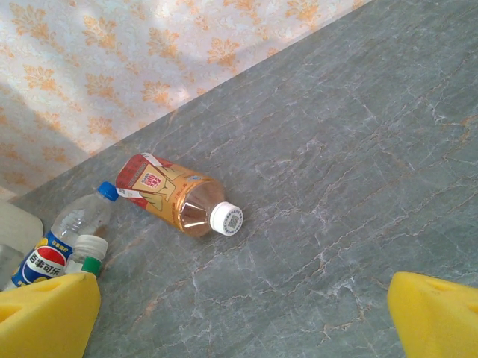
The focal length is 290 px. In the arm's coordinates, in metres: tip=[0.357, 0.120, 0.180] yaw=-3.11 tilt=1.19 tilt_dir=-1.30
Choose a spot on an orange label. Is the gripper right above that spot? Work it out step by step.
Orange label: at (154, 183)
Going straight down, the gripper lands at: (361, 350)
Error right in the picture ≈ -0.167 m
Error up in the picture ≈ 0.165 m
Picture right, in the arm's axes = (cos(yaw), sin(yaw)) = (cos(-3.11), sin(-3.11)) = (-1.000, -0.032)
Picture up, in the arm's axes = (-sin(yaw), cos(yaw)) = (0.032, -1.000)
Move = error right × picture right + error up × picture up = -0.167 × (-1.000, -0.032) + 0.165 × (0.032, -1.000) = (0.172, -0.160) m
Goal = tip + move = (0.357, 0.120) + (0.172, -0.160) = (0.529, -0.040) m
Length of the move = √(0.172² + (-0.160)²) = 0.235 m
Lined up (within 0.02 m)? 0.235 ≥ 0.02, so no
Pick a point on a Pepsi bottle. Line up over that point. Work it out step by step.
Pepsi bottle: at (84, 218)
Going straight down, the gripper lands at: (361, 350)
Error right in the picture ≈ -0.315 m
Error up in the picture ≈ 0.172 m
Picture right, in the arm's axes = (cos(yaw), sin(yaw)) = (cos(-3.11), sin(-3.11)) = (-1.000, -0.032)
Picture up, in the arm's axes = (-sin(yaw), cos(yaw)) = (0.032, -1.000)
Move = error right × picture right + error up × picture up = -0.315 × (-1.000, -0.032) + 0.172 × (0.032, -1.000) = (0.321, -0.162) m
Goal = tip + move = (0.357, 0.120) + (0.321, -0.162) = (0.678, -0.042) m
Length of the move = √(0.321² + (-0.162)²) = 0.360 m
Lined up before the move (within 0.02 m)? 0.360 ≥ 0.02, so no
